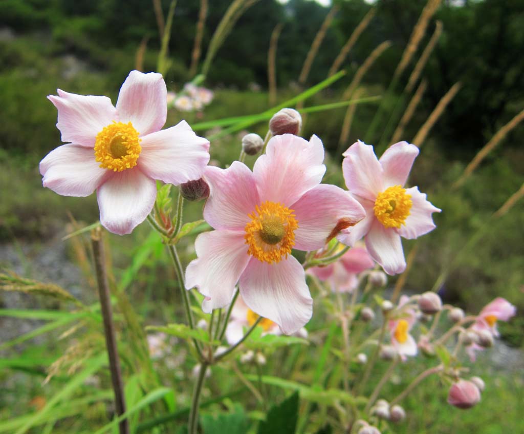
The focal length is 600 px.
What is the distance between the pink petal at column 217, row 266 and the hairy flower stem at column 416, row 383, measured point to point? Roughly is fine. They're about 0.16 m apart.
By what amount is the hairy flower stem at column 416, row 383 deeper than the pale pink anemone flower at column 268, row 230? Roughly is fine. The gap is 0.11 m.
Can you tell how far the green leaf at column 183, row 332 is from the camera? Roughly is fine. Estimated at 0.21 m.
